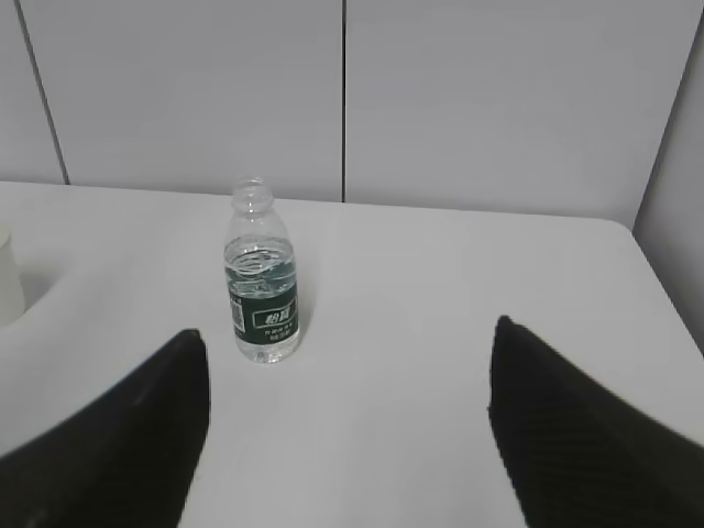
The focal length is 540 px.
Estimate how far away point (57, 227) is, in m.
0.683
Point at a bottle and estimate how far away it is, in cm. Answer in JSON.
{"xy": [262, 276], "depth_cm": 45.1}
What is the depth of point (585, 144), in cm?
69.0
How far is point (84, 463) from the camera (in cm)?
7.1
